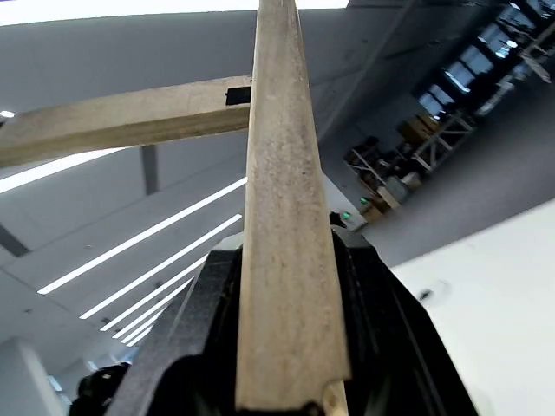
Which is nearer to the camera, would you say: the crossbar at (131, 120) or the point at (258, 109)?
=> point at (258, 109)
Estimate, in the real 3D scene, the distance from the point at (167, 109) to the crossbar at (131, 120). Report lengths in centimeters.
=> 2.1
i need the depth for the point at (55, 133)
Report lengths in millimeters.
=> 152
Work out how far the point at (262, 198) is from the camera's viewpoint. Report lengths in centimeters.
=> 7.0
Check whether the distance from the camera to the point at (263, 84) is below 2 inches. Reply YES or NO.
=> NO
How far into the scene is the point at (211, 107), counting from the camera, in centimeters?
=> 14.2
